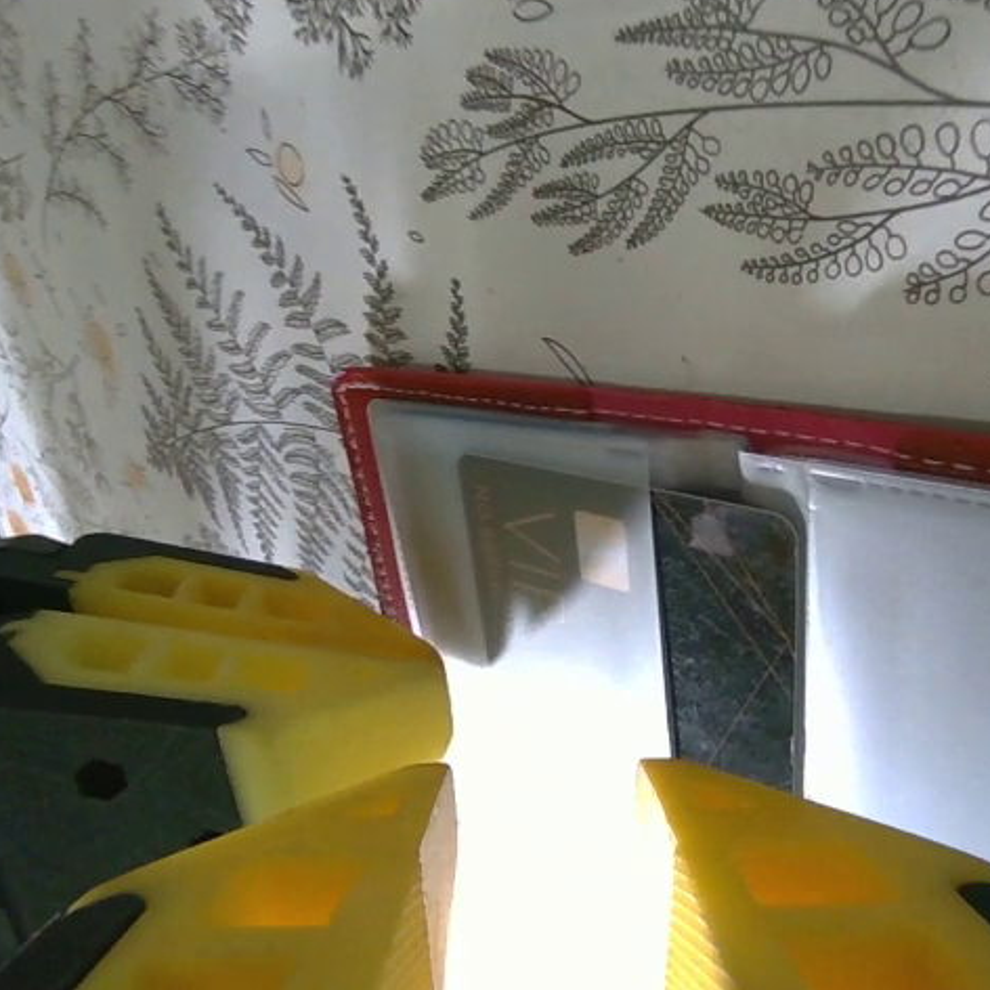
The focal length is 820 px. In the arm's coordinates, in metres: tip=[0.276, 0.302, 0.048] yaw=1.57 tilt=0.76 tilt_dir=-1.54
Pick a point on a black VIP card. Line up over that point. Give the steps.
Black VIP card: pixel (552, 540)
Spot straight below the gripper: (686, 680)
Gap right in the image ≈ -0.022 m
Gap up in the image ≈ 0.014 m
Image right, in the arm's axes = (cos(yaw), sin(yaw)) = (cos(1.57), sin(1.57)) = (0.001, 1.000)
Image up, in the arm's axes = (-sin(yaw), cos(yaw)) = (-1.000, 0.001)
Move = gap right × image right + gap up × image up = -0.022 × (0.001, 1.000) + 0.014 × (-1.000, 0.001) = (-0.014, -0.022) m
Goal = tip + move = (0.276, 0.302) + (-0.014, -0.022) = (0.262, 0.280) m
Length of the move = √((-0.014)² + (-0.022)²) = 0.026 m
Lined up already (within 0.02 m)? 0.026 ≥ 0.02, so no
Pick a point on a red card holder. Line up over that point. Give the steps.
Red card holder: pixel (789, 431)
Spot straight below the gripper: (686, 680)
Gap right in the image ≈ 0.008 m
Gap up in the image ≈ 0.037 m
Image right, in the arm's axes = (cos(yaw), sin(yaw)) = (cos(1.57), sin(1.57)) = (0.001, 1.000)
Image up, in the arm's axes = (-sin(yaw), cos(yaw)) = (-1.000, 0.001)
Move = gap right × image right + gap up × image up = 0.008 × (0.001, 1.000) + 0.037 × (-1.000, 0.001) = (-0.037, 0.008) m
Goal = tip + move = (0.276, 0.302) + (-0.037, 0.008) = (0.239, 0.310) m
Length of the move = √((-0.037)² + 0.008²) = 0.038 m
Lined up already (within 0.02 m)? 0.038 ≥ 0.02, so no
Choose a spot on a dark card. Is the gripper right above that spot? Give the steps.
Dark card: pixel (728, 561)
Spot straight below the gripper: (686, 680)
Gap right in the image ≈ 0.005 m
Gap up in the image ≈ 0.021 m
Image right, in the arm's axes = (cos(yaw), sin(yaw)) = (cos(1.57), sin(1.57)) = (0.001, 1.000)
Image up, in the arm's axes = (-sin(yaw), cos(yaw)) = (-1.000, 0.001)
Move = gap right × image right + gap up × image up = 0.005 × (0.001, 1.000) + 0.021 × (-1.000, 0.001) = (-0.021, 0.005) m
Goal = tip + move = (0.276, 0.302) + (-0.021, 0.005) = (0.255, 0.307) m
Length of the move = √((-0.021)² + 0.005²) = 0.022 m
Lined up (within 0.02 m)? 0.022 ≥ 0.02, so no
